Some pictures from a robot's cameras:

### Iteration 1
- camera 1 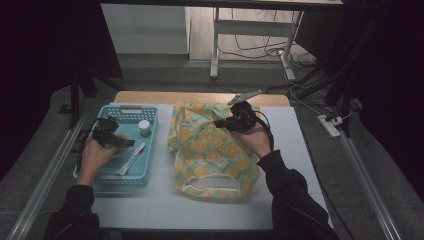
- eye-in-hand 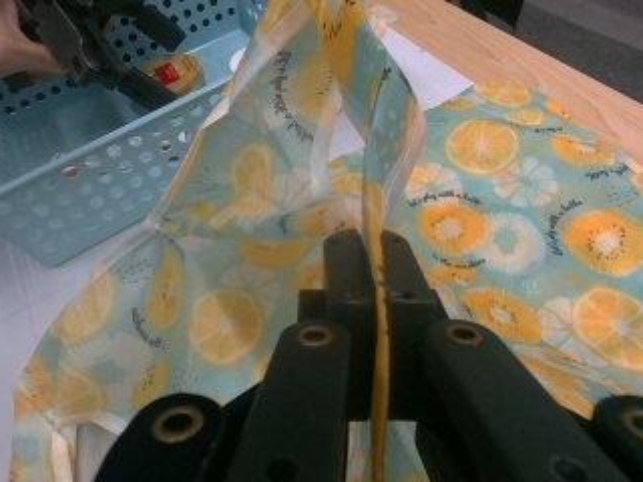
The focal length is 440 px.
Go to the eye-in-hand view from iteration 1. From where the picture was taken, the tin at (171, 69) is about 404 mm away.

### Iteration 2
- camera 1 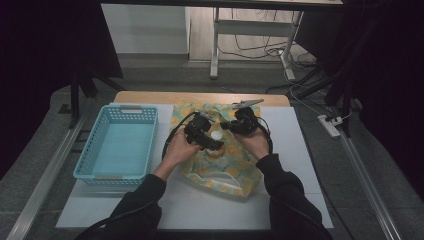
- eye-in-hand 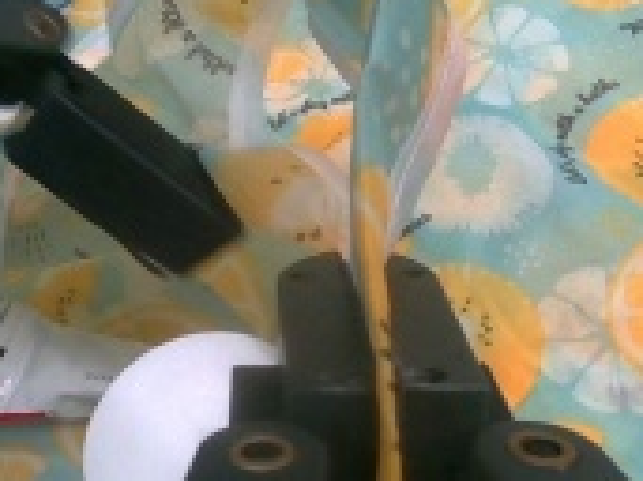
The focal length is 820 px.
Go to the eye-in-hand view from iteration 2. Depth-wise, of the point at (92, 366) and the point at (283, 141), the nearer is the point at (92, 366).
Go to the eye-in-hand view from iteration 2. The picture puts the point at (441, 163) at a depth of 256 mm.
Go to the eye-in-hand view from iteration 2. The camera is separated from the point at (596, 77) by 269 mm.
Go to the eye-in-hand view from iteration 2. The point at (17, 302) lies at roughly 227 mm from the camera.
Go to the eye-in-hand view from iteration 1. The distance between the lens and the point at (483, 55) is 426 mm.
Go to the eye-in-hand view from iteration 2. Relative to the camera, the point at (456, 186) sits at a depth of 250 mm.
